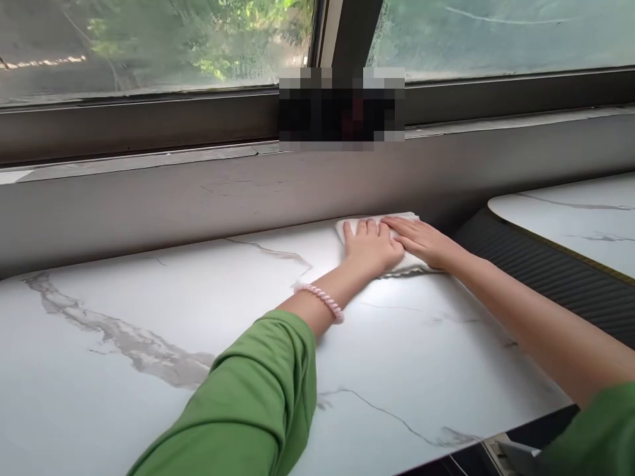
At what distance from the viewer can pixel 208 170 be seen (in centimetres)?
27.2

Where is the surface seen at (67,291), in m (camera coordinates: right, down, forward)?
(-0.390, 0.111, 0.243)

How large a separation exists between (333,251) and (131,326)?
0.34 metres

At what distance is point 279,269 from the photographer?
34.4cm

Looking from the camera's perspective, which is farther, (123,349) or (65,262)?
(65,262)

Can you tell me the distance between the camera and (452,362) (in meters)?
0.28

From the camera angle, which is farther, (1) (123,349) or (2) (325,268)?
(2) (325,268)

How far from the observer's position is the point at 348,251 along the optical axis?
36.4 cm

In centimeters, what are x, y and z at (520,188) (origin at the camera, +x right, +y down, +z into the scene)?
(43.3, -14.6, 60.9)

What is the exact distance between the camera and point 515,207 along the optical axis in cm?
59.2

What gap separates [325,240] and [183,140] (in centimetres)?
33.9

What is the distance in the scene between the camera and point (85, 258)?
28.2cm

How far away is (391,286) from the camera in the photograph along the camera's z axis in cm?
35.3

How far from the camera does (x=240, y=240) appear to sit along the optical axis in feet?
1.30

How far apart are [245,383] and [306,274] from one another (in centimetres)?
21.8

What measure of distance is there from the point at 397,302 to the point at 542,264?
0.39 meters

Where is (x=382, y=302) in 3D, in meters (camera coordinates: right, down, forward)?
(0.084, 0.119, 0.322)

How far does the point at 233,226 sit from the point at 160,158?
0.18 m

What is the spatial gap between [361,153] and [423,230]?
0.20 m

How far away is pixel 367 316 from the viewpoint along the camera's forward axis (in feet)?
0.99
